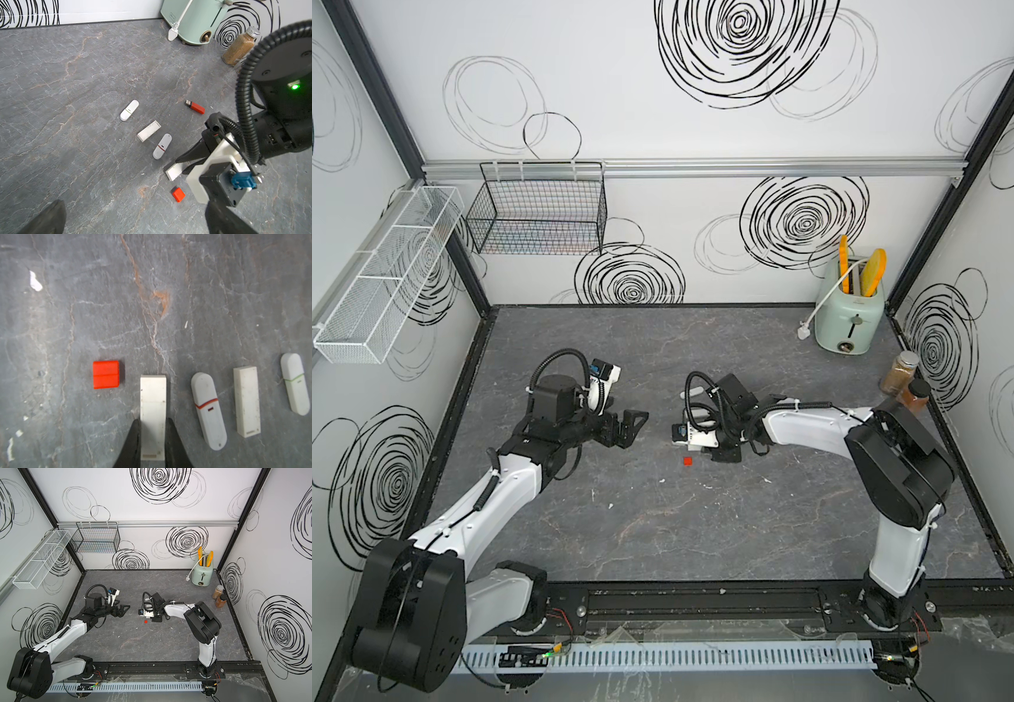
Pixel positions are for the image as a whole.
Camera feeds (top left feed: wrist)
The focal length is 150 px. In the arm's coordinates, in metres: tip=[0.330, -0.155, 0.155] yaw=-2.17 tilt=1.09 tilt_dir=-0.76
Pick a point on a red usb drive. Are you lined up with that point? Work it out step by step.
Red usb drive: pixel (195, 106)
Spot straight below the gripper: (105, 219)
Offset right in the image: about 0.201 m
Offset up in the image: about 0.228 m
Image right, in the arm's axes = (cos(yaw), sin(yaw)) = (cos(-2.17), sin(-2.17)) = (-0.564, -0.826)
Image up, in the arm's axes = (-sin(yaw), cos(yaw)) = (0.826, -0.564)
Move = offset right * image right + offset up * image up = 0.201 * (-0.564, -0.826) + 0.228 * (0.826, -0.564) = (0.075, -0.295) m
New position = tip + move = (0.330, -0.155) + (0.075, -0.295) = (0.405, -0.450) m
Distance to move = sqrt(0.075^2 + (-0.295)^2) = 0.304 m
Lined up (within 0.02 m)? 0.304 >= 0.02, so no
